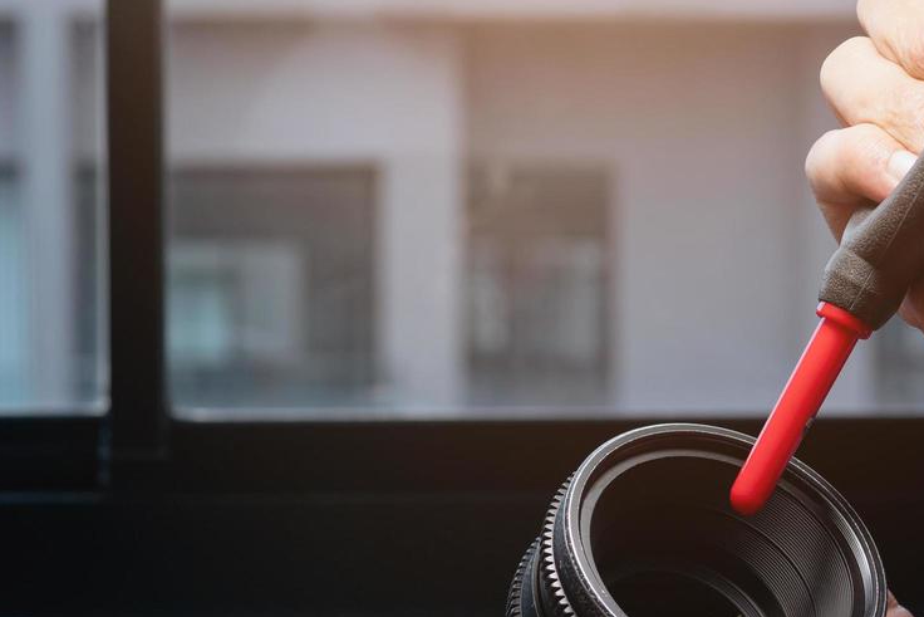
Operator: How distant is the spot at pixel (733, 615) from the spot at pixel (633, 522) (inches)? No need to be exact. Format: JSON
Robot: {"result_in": 1}
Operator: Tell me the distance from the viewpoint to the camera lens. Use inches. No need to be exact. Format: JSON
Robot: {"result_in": 18}
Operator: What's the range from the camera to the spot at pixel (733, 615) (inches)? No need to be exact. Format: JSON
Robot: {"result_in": 18}
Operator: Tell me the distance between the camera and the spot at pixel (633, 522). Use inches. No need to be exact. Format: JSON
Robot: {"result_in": 18}
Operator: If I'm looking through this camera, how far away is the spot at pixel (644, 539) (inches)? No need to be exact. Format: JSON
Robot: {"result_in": 18}
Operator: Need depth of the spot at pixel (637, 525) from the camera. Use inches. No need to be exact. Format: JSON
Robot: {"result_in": 18}
